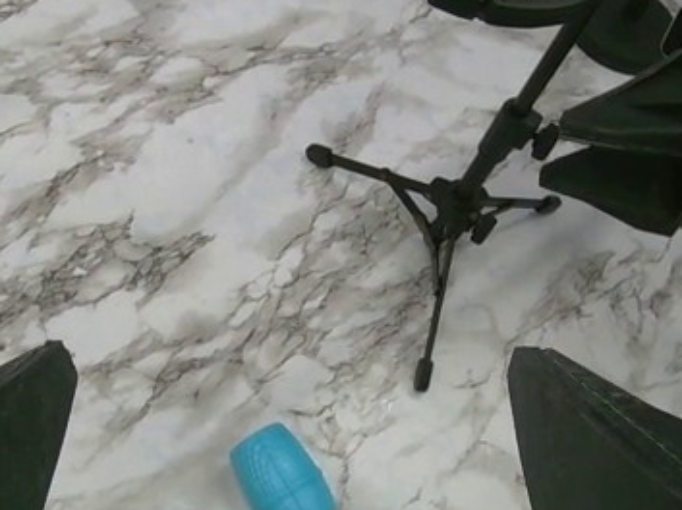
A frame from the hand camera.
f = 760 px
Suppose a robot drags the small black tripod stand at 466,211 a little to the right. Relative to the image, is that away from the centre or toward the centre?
Away from the centre

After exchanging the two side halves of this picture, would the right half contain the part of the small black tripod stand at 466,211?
No

